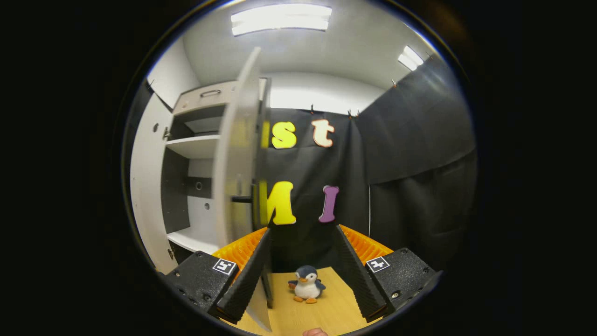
**Question:** depth from camera for pixel x=320, y=206
[inches]
**Answer:** approx. 36.2 inches

**Question:** the depth at pixel x=298, y=274, in inches?
**Answer:** approx. 17.4 inches

**Question:** Is pixel x=329, y=159 nearer the camera than pixel x=384, y=88 is? Write 1 for yes and 0 for no.
**Answer:** 1

**Question:** Work out how far pixel x=302, y=123 is from the camera's viewpoint. [inches]
**Answer:** approx. 37.6 inches

